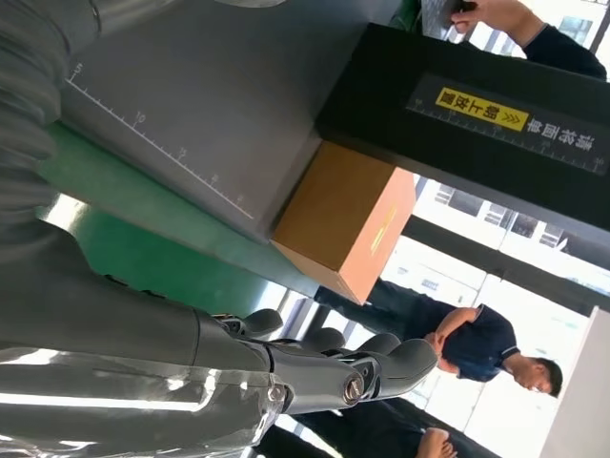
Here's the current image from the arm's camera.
Prompt: Distance, the point at column 568, row 150 to the brown cardboard box at column 349, row 219? Answer in a sentence.
Response: It's about 23.9 cm.

Prompt: Depth ordering question: the brown cardboard box at column 349, row 219 in front of the point at column 568, row 150 relative to the camera?
Response: no

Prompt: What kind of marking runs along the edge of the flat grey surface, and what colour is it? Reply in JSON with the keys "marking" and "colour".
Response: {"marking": "ruler scale with tick marks and numbers", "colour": "white"}

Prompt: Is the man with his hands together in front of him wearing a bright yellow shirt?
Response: No, his shirt is dark.

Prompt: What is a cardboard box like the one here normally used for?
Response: It is normally used for packing, storing or shipping goods.

Prompt: What depth would a depth sensor at the camera report for the point at column 104, row 266? Tell me briefly.
Response: Maybe 39.7 cm.

